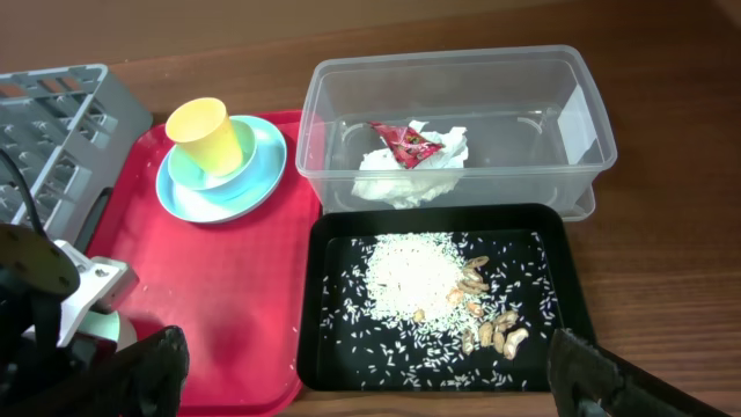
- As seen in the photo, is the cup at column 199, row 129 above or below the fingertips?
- above
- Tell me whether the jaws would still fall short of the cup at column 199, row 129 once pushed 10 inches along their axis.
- yes
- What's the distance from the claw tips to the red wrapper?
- 14.9 inches
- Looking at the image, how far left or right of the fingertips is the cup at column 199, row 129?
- left 8.2 inches
